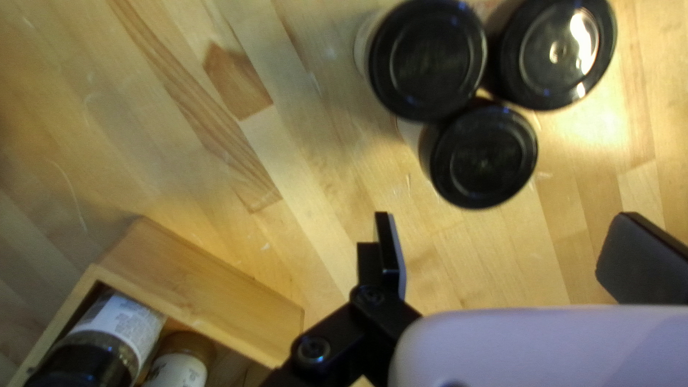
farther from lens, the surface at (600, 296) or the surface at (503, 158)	surface at (600, 296)
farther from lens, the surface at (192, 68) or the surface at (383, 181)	surface at (383, 181)
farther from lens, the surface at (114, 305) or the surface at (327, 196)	surface at (327, 196)
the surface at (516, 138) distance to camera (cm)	15
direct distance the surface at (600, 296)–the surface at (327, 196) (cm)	25
